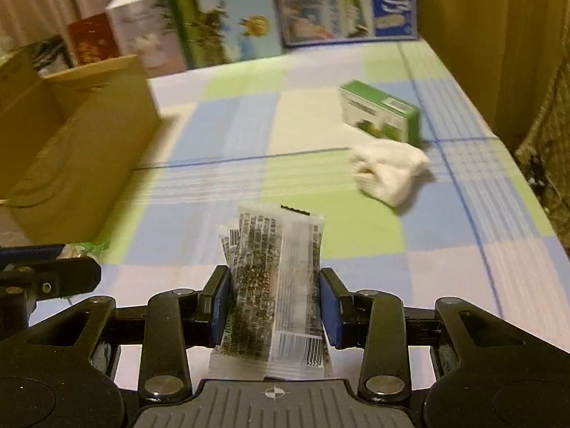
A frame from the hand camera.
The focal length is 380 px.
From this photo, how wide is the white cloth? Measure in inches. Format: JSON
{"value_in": 2.9}
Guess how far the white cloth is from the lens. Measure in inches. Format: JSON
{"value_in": 14.8}
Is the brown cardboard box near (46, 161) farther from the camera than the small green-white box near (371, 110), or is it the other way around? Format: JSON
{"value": "small green-white box"}
